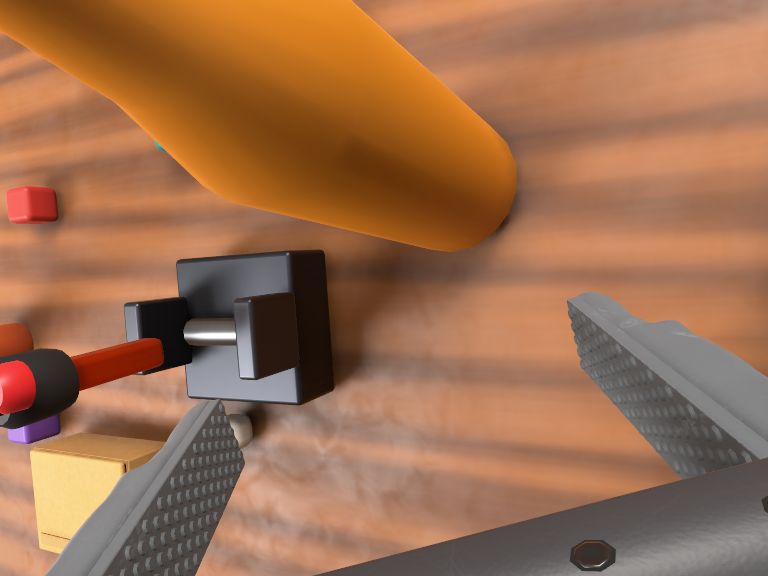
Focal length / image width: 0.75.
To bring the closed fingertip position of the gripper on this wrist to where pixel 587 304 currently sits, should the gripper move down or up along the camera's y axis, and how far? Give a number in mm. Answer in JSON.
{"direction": "up", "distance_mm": 25}

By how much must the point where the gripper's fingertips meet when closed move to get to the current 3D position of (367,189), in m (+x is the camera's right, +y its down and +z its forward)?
(-0.012, -0.070, 0.053)

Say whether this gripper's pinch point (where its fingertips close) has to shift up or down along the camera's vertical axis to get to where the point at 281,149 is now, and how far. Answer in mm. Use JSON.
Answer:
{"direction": "up", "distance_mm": 76}

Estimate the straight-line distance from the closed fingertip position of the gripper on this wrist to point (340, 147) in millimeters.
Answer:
84

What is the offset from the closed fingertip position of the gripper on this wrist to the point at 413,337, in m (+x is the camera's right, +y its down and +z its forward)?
(0.016, 0.005, 0.235)

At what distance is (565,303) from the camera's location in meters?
0.369

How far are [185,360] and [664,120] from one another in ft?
1.190

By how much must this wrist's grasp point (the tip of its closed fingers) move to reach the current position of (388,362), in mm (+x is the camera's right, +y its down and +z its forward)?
(-2, 25, 246)

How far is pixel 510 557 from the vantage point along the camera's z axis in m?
0.065

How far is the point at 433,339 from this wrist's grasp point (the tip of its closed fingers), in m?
0.230

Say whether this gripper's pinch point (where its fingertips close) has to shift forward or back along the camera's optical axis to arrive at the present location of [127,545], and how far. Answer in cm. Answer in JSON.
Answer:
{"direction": "back", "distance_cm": 6.6}

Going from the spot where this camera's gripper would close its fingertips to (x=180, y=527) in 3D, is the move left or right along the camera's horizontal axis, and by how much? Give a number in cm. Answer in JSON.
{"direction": "left", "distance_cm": 5.3}

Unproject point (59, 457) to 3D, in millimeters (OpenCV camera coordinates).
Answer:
(-291, 152, 524)

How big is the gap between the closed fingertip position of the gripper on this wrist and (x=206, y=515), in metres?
0.067

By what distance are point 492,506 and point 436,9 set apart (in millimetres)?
339

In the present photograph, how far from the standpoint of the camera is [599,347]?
0.506 feet

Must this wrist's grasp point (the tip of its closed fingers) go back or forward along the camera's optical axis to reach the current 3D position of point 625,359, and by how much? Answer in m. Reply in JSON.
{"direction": "back", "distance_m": 0.049}

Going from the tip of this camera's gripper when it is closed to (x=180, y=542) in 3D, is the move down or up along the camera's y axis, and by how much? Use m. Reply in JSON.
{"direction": "down", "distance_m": 0.030}

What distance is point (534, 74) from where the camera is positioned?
14.44 inches

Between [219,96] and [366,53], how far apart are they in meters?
0.057
